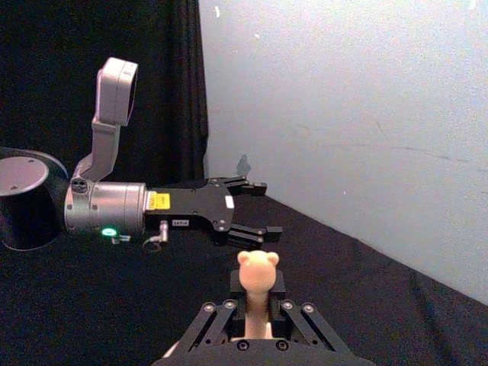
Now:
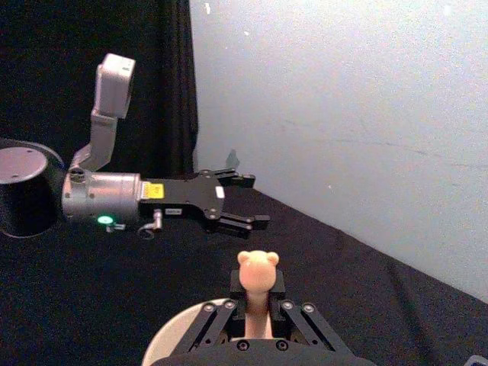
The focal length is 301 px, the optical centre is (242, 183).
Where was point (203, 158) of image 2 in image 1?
[213, 165]
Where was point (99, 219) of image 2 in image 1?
[103, 232]
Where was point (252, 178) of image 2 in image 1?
[264, 187]
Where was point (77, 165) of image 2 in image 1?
[79, 176]
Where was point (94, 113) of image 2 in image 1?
[95, 121]
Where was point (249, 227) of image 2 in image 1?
[261, 240]
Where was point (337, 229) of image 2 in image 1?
[353, 238]
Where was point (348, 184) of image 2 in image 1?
[365, 190]
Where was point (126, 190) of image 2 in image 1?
[130, 200]
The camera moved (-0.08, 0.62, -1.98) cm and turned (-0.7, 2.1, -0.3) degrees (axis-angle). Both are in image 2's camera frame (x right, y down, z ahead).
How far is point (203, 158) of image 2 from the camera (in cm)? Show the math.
In image 1: (213, 165)
Lens distortion: small
Corrected for the turn = (213, 165) rotated by (0.7, -2.1, 0.3) degrees = (202, 161)
Disparity in y = 161 - 158 = 3 px, too small to triangulate
Depth ~ 100.2 cm
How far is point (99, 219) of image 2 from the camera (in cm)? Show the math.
In image 1: (103, 232)
Lens distortion: small
Corrected for the turn = (103, 232) rotated by (0.7, -2.1, 0.3) degrees = (89, 228)
Disparity in x = 89 - 99 = -10 px
Pixels from centre = 89 - 242 = -153 px
Depth = (focal length * move right - pixels from centre * move ahead) / disparity = (301 * (-0.08) - (-153) * (-1.98)) / (-10) = (-24.08 - 302.94) / (-10) = -327.02 / (-10) = 32.7 cm
